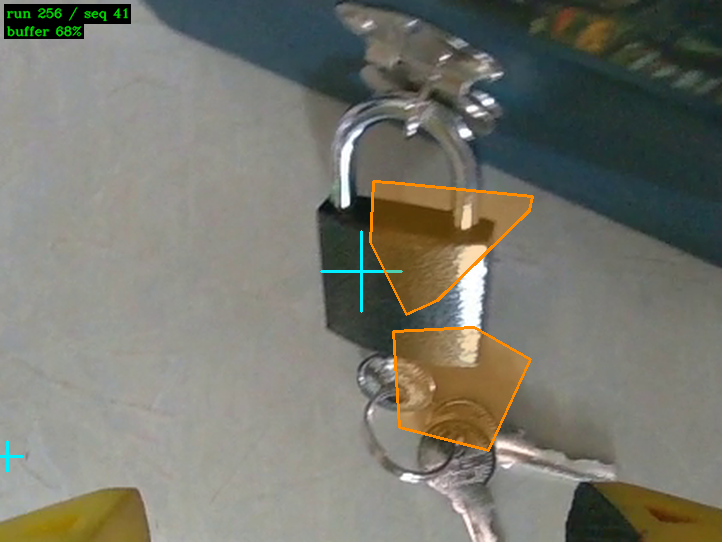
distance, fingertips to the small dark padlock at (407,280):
1.7 inches.
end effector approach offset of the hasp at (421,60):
1.1 inches.
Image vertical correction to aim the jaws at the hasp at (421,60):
Up.
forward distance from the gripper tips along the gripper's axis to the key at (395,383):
2.1 inches.
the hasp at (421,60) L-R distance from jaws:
0.3 inches to the right.
